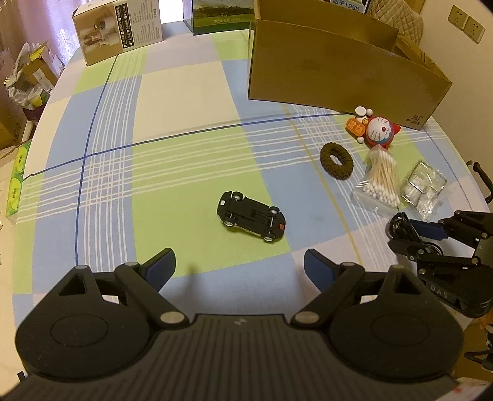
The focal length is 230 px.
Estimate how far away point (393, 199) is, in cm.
23.4
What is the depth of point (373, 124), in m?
0.27
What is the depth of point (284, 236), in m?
0.22
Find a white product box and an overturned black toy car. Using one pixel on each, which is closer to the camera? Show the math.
White product box: pixel (118, 32), depth ≈ 33.4 cm
Overturned black toy car: pixel (251, 220), depth ≈ 20.7 cm
Comparison: 20.7 < 33.4
Answer: overturned black toy car
